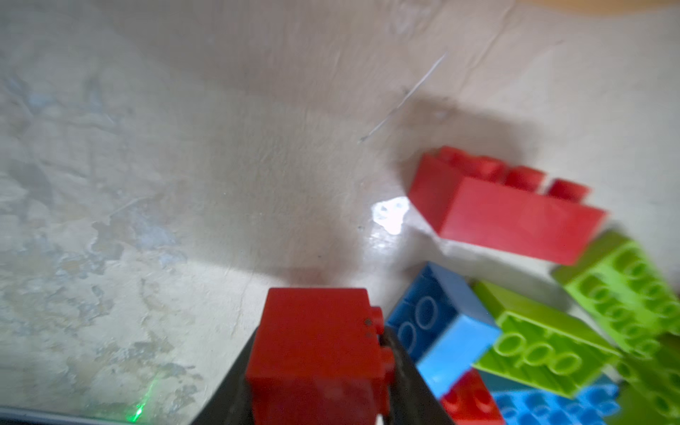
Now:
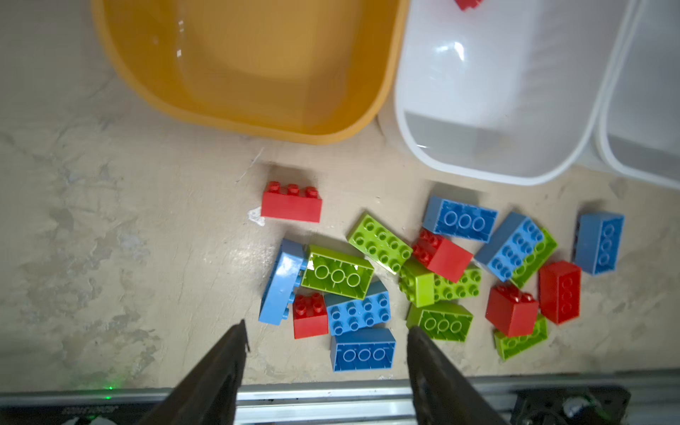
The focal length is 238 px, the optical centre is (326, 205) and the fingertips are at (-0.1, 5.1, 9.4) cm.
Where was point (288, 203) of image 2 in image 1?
[507, 211]
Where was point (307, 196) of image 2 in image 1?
[550, 192]
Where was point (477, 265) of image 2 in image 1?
out of view
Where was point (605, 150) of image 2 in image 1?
out of view
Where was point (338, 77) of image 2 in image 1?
out of view
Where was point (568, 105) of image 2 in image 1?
out of view
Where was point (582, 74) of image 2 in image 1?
out of view
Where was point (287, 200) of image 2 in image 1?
[508, 203]
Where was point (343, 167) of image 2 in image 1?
[608, 126]
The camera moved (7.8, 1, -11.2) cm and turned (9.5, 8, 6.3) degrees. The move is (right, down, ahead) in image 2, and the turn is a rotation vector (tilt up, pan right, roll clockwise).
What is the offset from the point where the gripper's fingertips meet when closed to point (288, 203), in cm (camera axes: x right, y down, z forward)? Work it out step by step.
In image 1: (507, 211)
Lens distortion: small
With the camera's turn undone = (507, 211) rotated by (-9.5, -8, -6.3) degrees = (463, 232)
Disparity in x = 463 - 288 = 175 px
Pixels from centre = 463 - 326 = 137 px
Depth = (focal length × move right - pixels from centre × move ahead) / disparity = (238 × 7.8 - 137 × (-11.2)) / 175 = (1856.4 - (-1534.4)) / 175 = 3390.8 / 175 = 19.4 cm
Right of the camera = (x - centre x) × depth / focal length = (288 - 326) × 19.4 / 238 = -3.1 cm
Down from the camera = (y - centre y) × depth / focal length = (203 - 205) × 19.4 / 238 = -0.2 cm
Offset = (right, down, depth) - fingertips = (-3.1, -0.2, 19.4) - (-0.1, 5.1, 9.4) = (-3.0, -5.3, 10.0) cm
Between the fingers? no
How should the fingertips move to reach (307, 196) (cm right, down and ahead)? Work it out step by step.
In image 1: (550, 192)
Lens distortion: small
With the camera's turn undone = (550, 192) rotated by (-9.5, -8, -6.3) degrees = (493, 211)
Disparity in x = 493 - 307 = 186 px
Pixels from centre = 493 - 326 = 167 px
Depth = (focal length × move right - pixels from centre × move ahead) / disparity = (238 × 7.8 - 167 × (-11.2)) / 186 = (1856.4 - (-1870.4)) / 186 = 3726.8 / 186 = 20.0 cm
Right of the camera = (x - centre x) × depth / focal length = (307 - 326) × 20.0 / 238 = -1.6 cm
Down from the camera = (y - centre y) × depth / focal length = (196 - 205) × 20.0 / 238 = -0.8 cm
Offset = (right, down, depth) - fingertips = (-1.6, -0.8, 20.0) - (-0.1, 5.1, 9.4) = (-1.5, -5.9, 10.6) cm
Between the fingers? no
